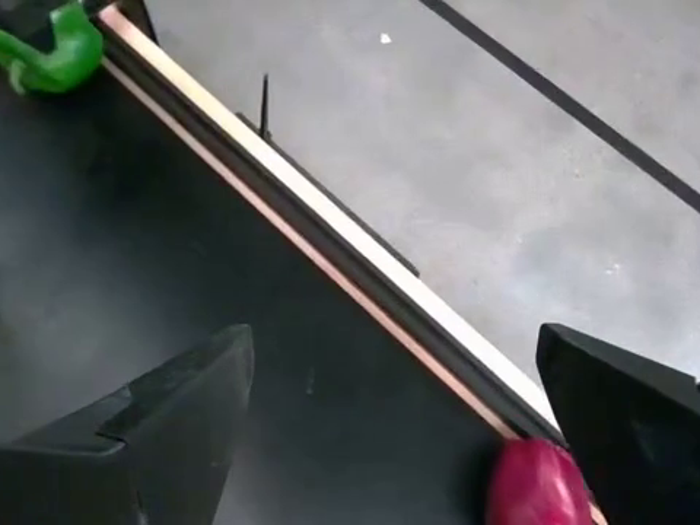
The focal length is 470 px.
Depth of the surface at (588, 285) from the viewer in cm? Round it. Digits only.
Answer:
142
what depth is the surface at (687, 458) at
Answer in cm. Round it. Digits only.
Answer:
6
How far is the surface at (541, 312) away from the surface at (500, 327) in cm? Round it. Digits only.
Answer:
14
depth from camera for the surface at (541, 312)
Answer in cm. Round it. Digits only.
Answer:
137
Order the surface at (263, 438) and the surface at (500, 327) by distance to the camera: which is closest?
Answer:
surface at (263, 438)
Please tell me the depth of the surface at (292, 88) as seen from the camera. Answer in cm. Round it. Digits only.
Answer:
157
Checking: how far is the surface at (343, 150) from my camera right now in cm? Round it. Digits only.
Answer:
150
